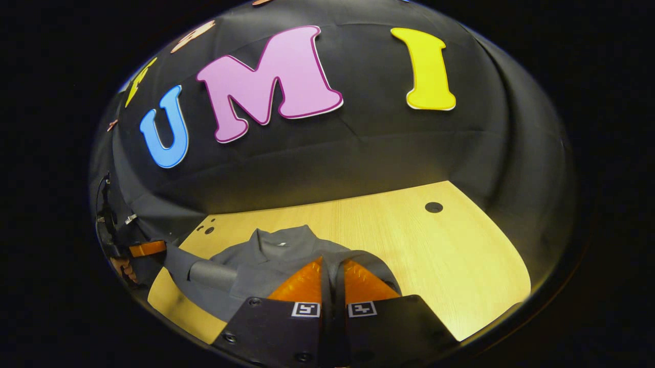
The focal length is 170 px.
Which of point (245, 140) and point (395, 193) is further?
point (395, 193)

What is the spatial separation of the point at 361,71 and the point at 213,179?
0.574 meters

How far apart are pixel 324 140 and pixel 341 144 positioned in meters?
0.043

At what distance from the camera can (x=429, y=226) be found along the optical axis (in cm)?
32.5

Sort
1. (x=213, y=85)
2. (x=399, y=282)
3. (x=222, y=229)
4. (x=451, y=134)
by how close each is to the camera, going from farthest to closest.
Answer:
(x=222, y=229), (x=451, y=134), (x=213, y=85), (x=399, y=282)

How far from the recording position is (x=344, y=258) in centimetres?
13.5

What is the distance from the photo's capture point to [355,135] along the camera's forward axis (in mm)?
382

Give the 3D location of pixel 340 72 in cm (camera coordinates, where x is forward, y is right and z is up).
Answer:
(27.5, 2.7, 29.0)

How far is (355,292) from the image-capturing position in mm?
83

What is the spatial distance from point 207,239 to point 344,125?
0.648 m

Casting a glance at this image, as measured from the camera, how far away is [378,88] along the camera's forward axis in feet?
0.974

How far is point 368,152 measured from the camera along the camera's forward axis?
414mm

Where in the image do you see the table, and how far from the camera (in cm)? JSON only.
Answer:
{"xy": [451, 250], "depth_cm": 23.8}

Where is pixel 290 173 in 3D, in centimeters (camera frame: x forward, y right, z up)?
(46.1, -10.9, 4.9)

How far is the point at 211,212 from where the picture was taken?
0.585 metres

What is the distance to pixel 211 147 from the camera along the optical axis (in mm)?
381

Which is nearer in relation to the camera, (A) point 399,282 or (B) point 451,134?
(A) point 399,282

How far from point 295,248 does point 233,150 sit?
34.3cm
